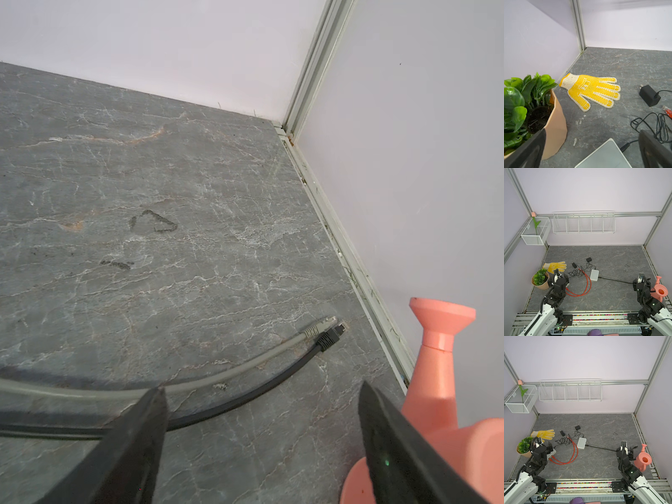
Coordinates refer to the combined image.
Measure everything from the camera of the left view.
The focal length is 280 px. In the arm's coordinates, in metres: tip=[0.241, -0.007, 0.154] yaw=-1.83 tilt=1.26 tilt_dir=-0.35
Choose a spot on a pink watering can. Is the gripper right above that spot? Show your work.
Pink watering can: at (440, 383)
Going straight down, the gripper lands at: (198, 475)
Offset right in the picture: about 0.147 m
Offset up in the picture: about 0.041 m
Picture right, in the arm's axes = (cos(yaw), sin(yaw)) = (cos(-1.83), sin(-1.83)) = (-0.256, -0.967)
Picture up, in the arm's axes = (-sin(yaw), cos(yaw)) = (0.967, -0.256)
Move = offset right * picture right + offset up * picture up = 0.147 * (-0.256, -0.967) + 0.041 * (0.967, -0.256) = (0.002, -0.153) m
Goal = tip + move = (0.241, -0.007) + (0.002, -0.153) = (0.243, -0.160) m
Distance to move = sqrt(0.002^2 + (-0.153)^2) = 0.153 m
Lined up (within 0.02 m)? 0.153 >= 0.02, so no
